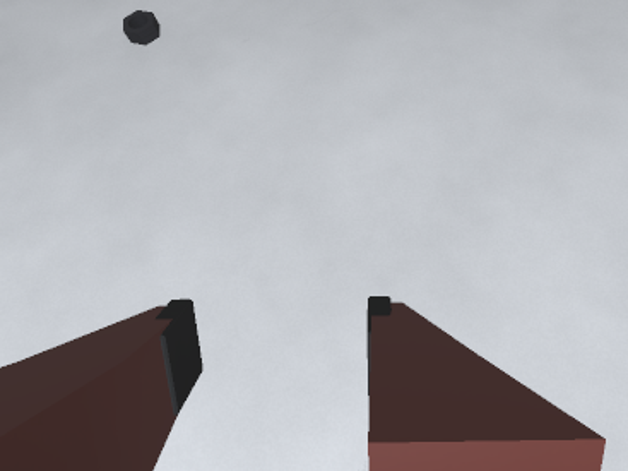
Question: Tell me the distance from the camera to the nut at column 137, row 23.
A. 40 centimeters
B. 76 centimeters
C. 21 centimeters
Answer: C

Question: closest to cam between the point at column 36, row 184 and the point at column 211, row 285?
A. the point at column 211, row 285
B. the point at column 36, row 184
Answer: A

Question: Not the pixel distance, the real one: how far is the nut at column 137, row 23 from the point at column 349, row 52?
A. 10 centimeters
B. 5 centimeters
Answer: A

